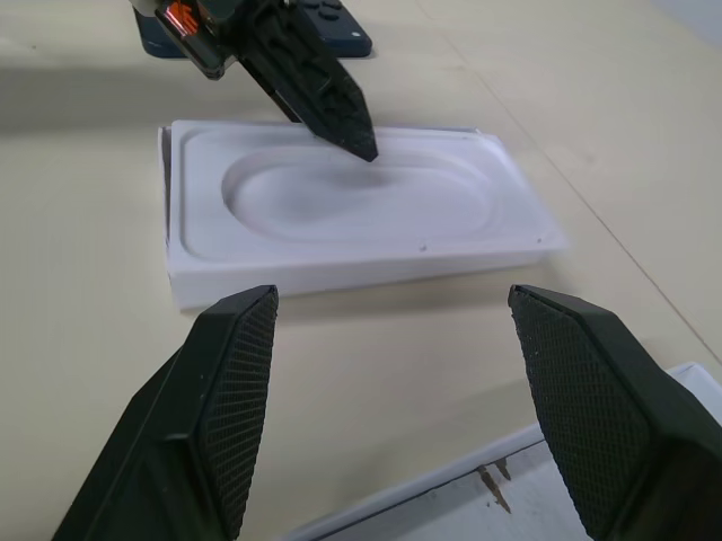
From this vantage point, how far off is the spot at (x=324, y=83) in m? Reply in plain English.
Its depth is about 0.194 m.

Now determine: the spot at (x=274, y=140) or the spot at (x=472, y=470), which is farther from the camera? Reply in plain English.
The spot at (x=274, y=140) is farther.

For this image, determine the depth of the spot at (x=495, y=212). Report lengths in m. Reply in plain English.
I'd say 0.210 m.

The spot at (x=624, y=461) is how far from the camera in m? Reply in plain English.
Approximately 0.061 m.

Check whether the distance from the camera to the spot at (x=301, y=150) exceeds 0.4 m. True or false?
false

Could you estimate how far the spot at (x=534, y=141) is from the camera in m? Reply in plain English.
0.288 m or so.

